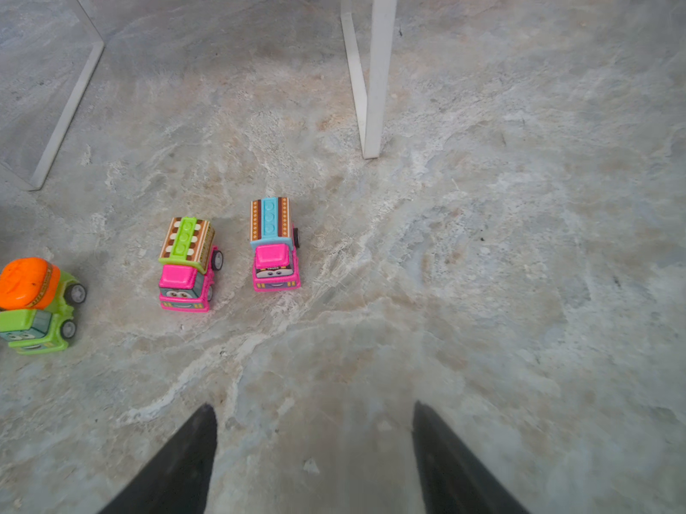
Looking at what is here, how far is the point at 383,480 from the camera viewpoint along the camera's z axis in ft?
0.480

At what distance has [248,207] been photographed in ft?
0.706

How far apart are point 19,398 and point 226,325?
0.419ft

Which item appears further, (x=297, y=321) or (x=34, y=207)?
(x=34, y=207)

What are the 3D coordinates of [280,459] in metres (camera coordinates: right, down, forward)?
(-0.033, 0.099, 0.148)

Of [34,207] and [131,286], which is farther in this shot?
[34,207]

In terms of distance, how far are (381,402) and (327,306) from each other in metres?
0.059

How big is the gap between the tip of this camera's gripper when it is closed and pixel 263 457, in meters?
0.079

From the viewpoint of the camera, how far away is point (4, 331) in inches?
5.61

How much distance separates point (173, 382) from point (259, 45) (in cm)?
31.9

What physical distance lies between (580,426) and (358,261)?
0.140 meters

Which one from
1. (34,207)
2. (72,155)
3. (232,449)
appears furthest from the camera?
(72,155)

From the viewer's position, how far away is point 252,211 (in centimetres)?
17.4

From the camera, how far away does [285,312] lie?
0.595ft

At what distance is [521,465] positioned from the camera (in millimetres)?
152

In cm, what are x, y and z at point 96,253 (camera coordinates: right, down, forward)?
(-18.3, -0.3, 19.6)

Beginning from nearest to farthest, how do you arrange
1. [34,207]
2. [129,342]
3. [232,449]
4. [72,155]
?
1. [232,449]
2. [129,342]
3. [34,207]
4. [72,155]

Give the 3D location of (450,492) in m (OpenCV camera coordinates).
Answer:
(0.025, 0.053, 0.072)

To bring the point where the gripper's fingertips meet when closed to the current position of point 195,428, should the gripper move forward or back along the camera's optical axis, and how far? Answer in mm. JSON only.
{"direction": "back", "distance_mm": 17}

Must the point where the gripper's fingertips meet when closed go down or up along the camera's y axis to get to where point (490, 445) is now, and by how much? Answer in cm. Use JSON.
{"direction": "down", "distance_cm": 3.9}

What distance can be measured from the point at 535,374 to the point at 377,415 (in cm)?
9.0

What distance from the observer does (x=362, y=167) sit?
0.233m

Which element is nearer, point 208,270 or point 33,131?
point 208,270

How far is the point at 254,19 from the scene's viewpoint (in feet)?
1.075

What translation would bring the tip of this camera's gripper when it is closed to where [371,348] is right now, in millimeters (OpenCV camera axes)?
(27, 0, 80)

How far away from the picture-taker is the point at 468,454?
0.238 ft

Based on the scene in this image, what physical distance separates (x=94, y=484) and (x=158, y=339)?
0.239 ft
